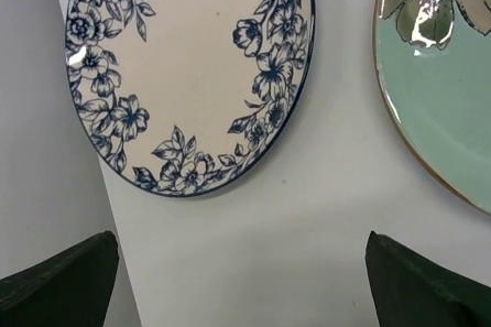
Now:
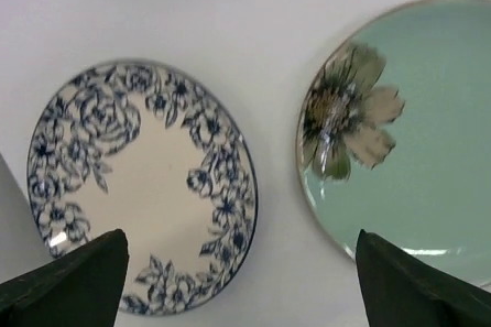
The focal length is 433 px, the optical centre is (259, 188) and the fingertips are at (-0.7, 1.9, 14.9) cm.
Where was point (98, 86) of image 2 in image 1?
out of view
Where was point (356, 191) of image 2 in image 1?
[453, 63]
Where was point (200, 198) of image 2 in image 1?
[245, 57]
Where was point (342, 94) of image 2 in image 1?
out of view
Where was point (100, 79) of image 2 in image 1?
out of view
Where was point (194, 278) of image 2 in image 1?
[215, 159]
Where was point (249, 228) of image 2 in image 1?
[292, 97]
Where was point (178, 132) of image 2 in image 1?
out of view
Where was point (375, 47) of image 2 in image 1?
out of view
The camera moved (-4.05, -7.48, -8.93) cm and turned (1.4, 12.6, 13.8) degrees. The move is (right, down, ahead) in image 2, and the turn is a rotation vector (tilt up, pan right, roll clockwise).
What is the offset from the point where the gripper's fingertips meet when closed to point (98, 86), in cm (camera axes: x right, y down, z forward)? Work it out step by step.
Match in image 1: out of view, so can't triangulate
Estimated depth ≈ 36.0 cm
Right of the camera ≈ -13.5 cm
Down from the camera ≈ -8.6 cm
From the fingertips = (right, down, depth) − fingertips = (-13.5, -8.6, 36.0) − (-0.7, 1.9, 14.9) = (-12.8, -10.5, 21.1) cm
Would the fingertips close on that exact spot? no
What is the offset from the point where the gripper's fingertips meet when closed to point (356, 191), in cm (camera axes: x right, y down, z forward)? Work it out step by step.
Match in image 1: (453, 63)
Lens distortion: small
Without the rotation = (453, 63) rotated by (-1.4, -12.6, -13.8) degrees = (316, 53)
Disparity in y = 53 − 191 = -138 px
Pixels from centre = 53 − 188 = -135 px
Depth = (focal length × move down − pixels from centre × move ahead) ÷ disparity = (433 × (-7.48) − (-135) × (-8.93)) ÷ (-138) = (-3238.84 − 1205.55) ÷ (-138) = -4444.39 ÷ (-138) = 32.2 cm
Right of the camera = (x − centre x) × depth ÷ focal length = (356 − 259) × 32.2 ÷ 433 = 7.2 cm
Down from the camera = (y − centre y) × depth ÷ focal length = (191 − 188) × 32.2 ÷ 433 = 0.2 cm
From the fingertips = (right, down, depth) − fingertips = (7.2, 0.2, 32.2) − (-0.7, 1.9, 14.9) = (7.9, -1.7, 17.3) cm
Would the fingertips close on that exact spot? no
